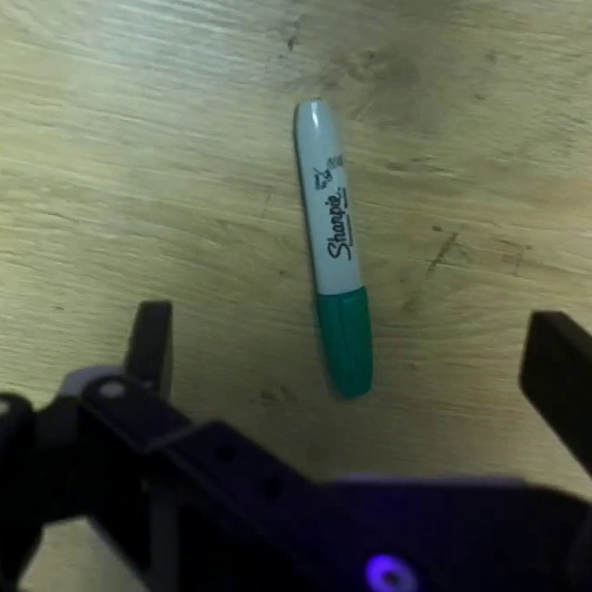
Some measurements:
Operator: With the gripper opened to 4.1 centimetres, will the green cap at pixel (344, 309) fit between the fingers? Yes or no?
Robot: Yes
